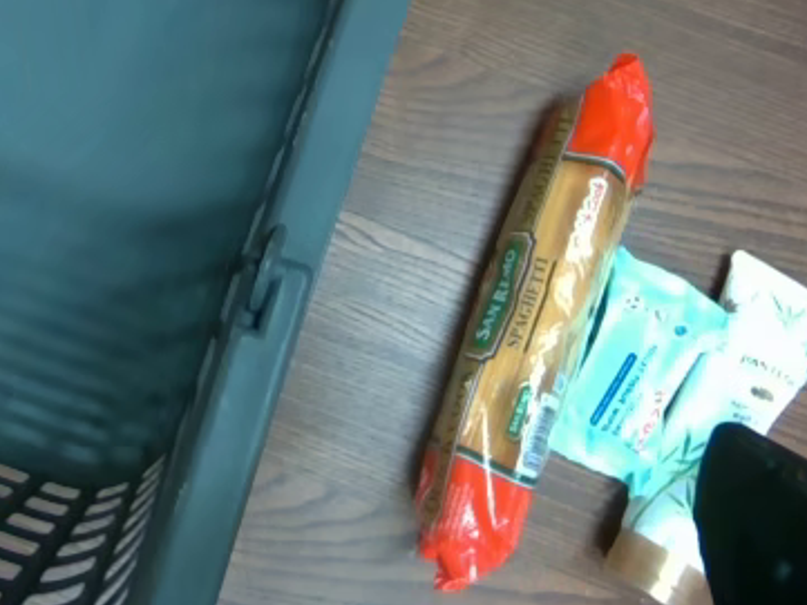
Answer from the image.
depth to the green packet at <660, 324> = 42.4cm.
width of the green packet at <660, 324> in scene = 5.5cm.
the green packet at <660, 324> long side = 12.4cm.
